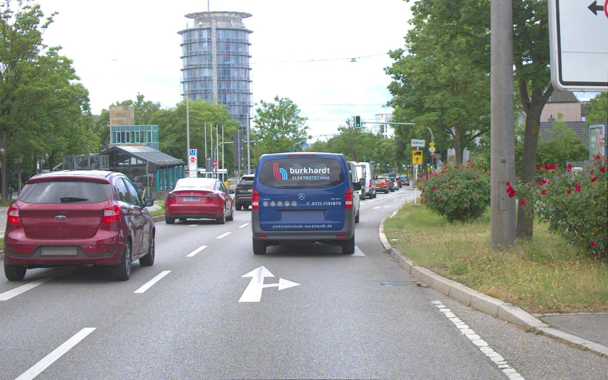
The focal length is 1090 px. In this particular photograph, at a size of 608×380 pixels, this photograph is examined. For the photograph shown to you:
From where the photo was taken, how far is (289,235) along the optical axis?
1886 cm

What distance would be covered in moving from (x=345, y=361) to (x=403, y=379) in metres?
0.88

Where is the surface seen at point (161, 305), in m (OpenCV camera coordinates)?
(-1.58, 1.33, 12.24)

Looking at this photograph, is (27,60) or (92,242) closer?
(92,242)

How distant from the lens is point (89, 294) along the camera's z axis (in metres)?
13.4

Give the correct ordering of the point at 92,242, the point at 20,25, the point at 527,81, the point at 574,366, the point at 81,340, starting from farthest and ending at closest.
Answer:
the point at 20,25 > the point at 527,81 > the point at 92,242 > the point at 81,340 > the point at 574,366

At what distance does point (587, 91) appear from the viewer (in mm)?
11563

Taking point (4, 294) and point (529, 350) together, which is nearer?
point (529, 350)

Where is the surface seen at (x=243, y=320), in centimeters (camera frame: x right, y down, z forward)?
(-60, 137, 1111)

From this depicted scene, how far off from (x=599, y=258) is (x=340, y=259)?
5.19 metres

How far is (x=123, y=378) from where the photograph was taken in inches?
316

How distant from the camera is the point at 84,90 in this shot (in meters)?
79.3

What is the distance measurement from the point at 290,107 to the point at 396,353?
71301mm

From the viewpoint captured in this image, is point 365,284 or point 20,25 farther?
point 20,25

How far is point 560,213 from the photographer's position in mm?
14737

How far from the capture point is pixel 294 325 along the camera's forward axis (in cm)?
1071

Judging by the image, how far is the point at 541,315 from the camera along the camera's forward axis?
1036 centimetres

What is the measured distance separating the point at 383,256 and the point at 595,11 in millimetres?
8473

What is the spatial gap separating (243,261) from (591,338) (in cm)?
971

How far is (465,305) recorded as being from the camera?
1207 cm

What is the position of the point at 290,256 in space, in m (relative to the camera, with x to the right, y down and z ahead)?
(-0.20, 1.26, 19.40)

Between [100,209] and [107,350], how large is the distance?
5.12 m

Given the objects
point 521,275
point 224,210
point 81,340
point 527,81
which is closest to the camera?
point 81,340
